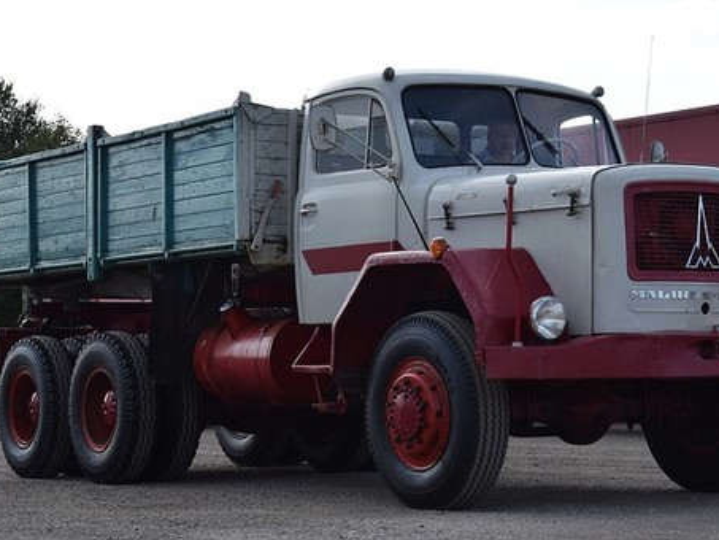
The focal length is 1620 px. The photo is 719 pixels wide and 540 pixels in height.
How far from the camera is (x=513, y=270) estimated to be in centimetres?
911

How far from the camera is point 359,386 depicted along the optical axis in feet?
34.7

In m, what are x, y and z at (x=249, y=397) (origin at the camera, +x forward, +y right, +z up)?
(12.10, -0.82, -0.95)

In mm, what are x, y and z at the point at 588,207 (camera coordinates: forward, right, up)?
(9304, 1319, 362)

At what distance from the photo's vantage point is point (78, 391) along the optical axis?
1307 centimetres

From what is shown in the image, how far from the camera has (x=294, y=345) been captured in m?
11.4

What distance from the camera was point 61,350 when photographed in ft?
44.7

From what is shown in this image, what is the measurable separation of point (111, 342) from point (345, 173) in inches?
112

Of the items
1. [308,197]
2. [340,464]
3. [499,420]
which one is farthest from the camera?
[340,464]

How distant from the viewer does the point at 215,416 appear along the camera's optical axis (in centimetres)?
1296

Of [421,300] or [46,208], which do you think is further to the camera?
[46,208]

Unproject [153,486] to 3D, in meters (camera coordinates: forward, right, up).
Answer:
(12.36, -1.57, -1.65)

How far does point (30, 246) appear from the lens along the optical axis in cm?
1421

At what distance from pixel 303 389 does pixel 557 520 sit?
286 centimetres

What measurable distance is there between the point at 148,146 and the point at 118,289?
1630mm

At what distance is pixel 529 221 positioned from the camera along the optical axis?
31.7 ft

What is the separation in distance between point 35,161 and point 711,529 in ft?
25.5

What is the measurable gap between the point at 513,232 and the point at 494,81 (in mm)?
1617

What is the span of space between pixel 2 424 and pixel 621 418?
6215 mm

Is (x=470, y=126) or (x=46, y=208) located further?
(x=46, y=208)

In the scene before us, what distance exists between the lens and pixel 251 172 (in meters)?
11.5

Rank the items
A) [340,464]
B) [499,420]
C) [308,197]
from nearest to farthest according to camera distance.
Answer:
[499,420] → [308,197] → [340,464]
